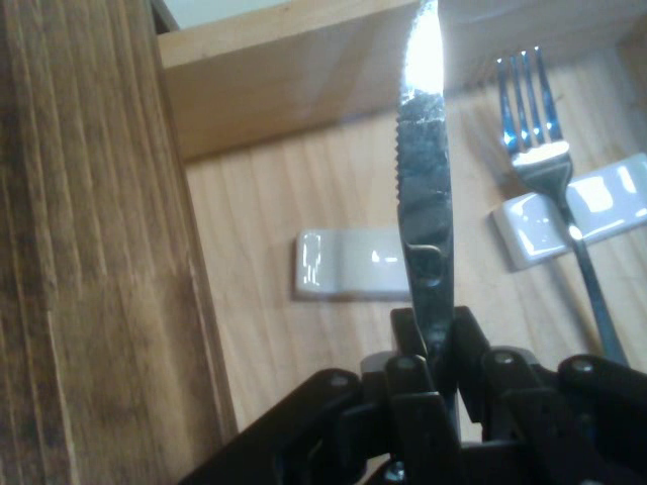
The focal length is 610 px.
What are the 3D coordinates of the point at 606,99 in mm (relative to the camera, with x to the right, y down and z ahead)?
(149, -75, 326)

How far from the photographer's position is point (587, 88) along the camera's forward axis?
0.329 m

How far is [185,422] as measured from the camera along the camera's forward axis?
0.196 metres

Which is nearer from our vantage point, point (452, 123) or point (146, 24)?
point (146, 24)

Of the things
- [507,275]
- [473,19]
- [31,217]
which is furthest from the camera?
[507,275]

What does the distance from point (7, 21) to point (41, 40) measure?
0.016m

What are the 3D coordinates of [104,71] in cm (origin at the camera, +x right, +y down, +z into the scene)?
(-8.2, -6.3, 22.9)

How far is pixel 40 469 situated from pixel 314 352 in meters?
0.142

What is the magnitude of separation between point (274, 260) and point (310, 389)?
0.195 m

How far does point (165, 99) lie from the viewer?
0.760 feet

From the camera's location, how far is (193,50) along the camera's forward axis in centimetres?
25.2

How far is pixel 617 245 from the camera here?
0.308 metres

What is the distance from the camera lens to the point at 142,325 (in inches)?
8.05

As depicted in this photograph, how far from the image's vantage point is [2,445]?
199mm

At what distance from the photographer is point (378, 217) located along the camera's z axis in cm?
32.2

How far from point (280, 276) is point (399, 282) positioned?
6.3cm

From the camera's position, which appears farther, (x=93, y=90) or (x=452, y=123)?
(x=452, y=123)

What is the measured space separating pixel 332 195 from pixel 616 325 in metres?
0.155

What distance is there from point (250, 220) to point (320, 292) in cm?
5.9

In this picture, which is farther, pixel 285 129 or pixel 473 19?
pixel 285 129

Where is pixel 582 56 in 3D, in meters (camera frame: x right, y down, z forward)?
(0.139, -0.100, 0.331)

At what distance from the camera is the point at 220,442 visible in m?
0.195

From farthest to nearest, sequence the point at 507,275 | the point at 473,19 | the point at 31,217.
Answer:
the point at 507,275 → the point at 473,19 → the point at 31,217
